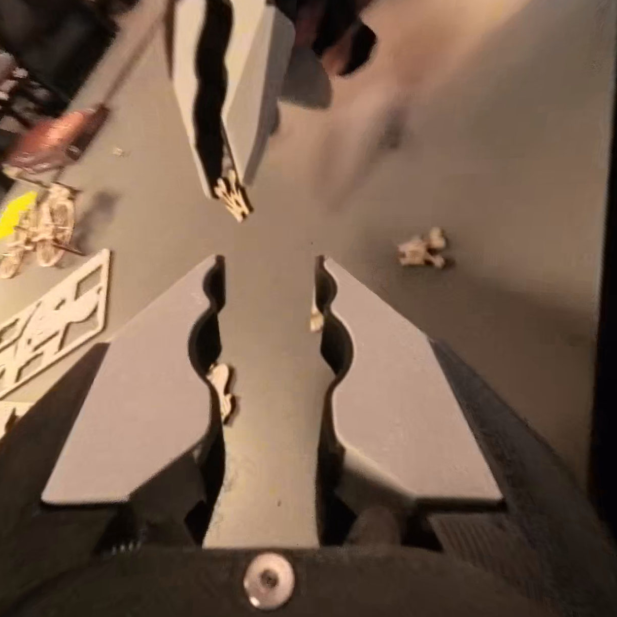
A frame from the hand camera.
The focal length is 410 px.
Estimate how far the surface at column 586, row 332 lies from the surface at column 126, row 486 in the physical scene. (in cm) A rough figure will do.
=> 15 cm.
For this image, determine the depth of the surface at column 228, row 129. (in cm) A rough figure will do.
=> 16 cm.
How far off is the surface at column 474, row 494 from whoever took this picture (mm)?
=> 67 mm.
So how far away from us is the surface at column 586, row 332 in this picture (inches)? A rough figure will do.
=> 6 in.
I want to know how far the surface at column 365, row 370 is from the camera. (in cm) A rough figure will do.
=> 9 cm.
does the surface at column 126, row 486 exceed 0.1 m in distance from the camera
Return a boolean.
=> False
